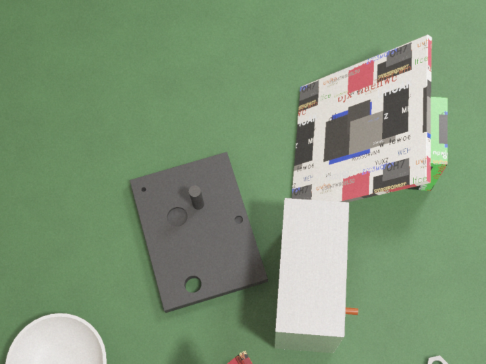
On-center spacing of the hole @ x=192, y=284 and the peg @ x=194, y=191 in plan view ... 8.7 cm
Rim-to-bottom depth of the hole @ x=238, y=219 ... 0.4 cm
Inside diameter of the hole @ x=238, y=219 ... 0.9 cm
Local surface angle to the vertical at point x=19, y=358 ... 31 degrees
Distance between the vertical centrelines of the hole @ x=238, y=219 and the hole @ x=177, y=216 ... 6.5 cm
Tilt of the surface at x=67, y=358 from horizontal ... 0 degrees
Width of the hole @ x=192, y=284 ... 1.8 cm
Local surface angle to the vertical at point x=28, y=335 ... 22 degrees
